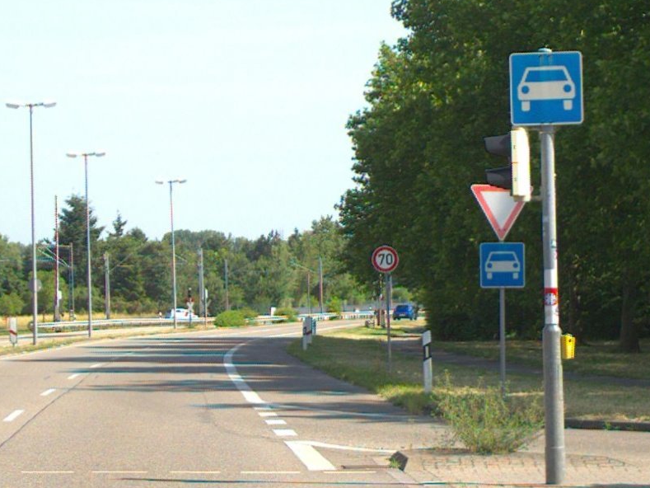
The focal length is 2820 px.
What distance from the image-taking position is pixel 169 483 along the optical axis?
949 inches

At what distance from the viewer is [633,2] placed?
6546 centimetres

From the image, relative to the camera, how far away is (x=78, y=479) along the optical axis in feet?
80.7

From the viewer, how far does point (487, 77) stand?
77359 millimetres

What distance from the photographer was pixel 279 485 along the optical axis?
24.1 m

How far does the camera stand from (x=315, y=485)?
24.1 meters

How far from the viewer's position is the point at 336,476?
2530 cm
